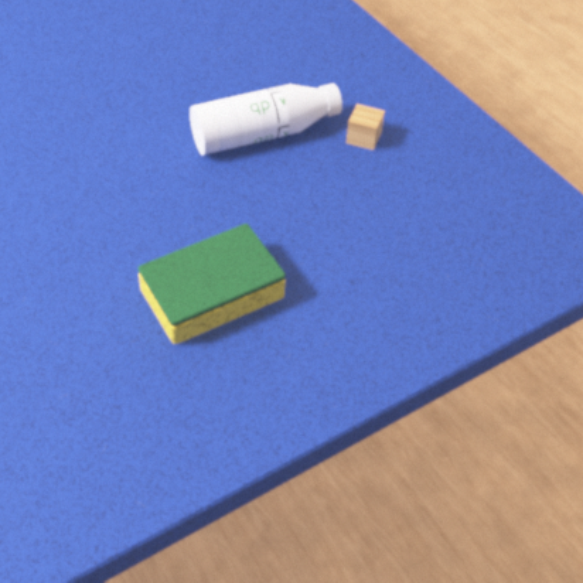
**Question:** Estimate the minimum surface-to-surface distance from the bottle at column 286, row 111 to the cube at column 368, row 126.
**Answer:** 0.5 inches

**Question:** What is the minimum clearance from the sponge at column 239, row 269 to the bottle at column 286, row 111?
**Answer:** 4.3 inches

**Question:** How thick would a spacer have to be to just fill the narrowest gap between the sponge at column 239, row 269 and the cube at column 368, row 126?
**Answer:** 6.5 inches

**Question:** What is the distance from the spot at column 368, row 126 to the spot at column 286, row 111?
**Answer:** 3.1 inches

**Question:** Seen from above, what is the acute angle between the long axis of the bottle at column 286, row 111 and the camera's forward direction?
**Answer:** 66 deg

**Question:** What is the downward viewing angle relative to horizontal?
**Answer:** 51 deg

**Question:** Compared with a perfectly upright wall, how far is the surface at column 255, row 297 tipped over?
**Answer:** 1 deg

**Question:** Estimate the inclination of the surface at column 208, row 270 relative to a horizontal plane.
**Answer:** 0 deg

